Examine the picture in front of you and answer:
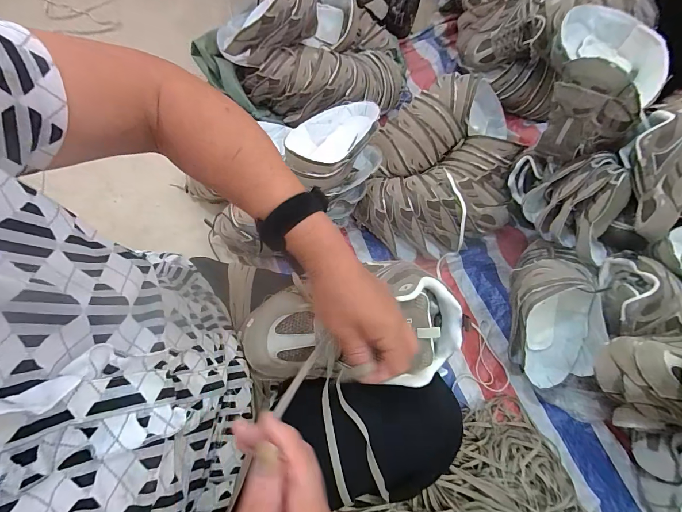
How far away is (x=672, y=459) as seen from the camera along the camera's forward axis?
609 mm

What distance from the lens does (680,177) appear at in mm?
583

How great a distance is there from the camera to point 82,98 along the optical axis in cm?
21.6

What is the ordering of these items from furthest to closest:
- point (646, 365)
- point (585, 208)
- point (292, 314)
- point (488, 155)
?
point (488, 155), point (585, 208), point (646, 365), point (292, 314)

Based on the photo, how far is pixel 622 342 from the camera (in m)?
0.588

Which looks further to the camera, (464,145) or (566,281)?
(464,145)

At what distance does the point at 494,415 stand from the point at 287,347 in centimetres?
60.6

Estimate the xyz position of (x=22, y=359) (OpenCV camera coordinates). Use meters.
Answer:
(-0.165, 0.053, 0.169)

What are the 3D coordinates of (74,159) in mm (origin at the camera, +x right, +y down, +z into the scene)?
(-196, -71, 241)

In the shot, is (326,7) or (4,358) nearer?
(4,358)

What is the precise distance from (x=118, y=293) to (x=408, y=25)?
124.7 cm

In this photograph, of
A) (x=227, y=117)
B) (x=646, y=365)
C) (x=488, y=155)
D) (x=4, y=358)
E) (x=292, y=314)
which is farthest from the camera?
(x=488, y=155)

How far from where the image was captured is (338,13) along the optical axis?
0.916 meters

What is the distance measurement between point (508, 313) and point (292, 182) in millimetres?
734

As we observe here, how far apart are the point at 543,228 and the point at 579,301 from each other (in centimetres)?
17.4

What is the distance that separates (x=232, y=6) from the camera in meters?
1.295

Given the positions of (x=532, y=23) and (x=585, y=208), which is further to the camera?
(x=532, y=23)

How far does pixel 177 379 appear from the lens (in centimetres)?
26.4

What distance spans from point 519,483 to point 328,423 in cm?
52.7

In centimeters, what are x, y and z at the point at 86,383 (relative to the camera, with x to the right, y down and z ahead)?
(-14.7, 7.3, 18.9)

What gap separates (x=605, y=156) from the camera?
27.43 inches

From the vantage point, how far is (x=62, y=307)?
184 millimetres
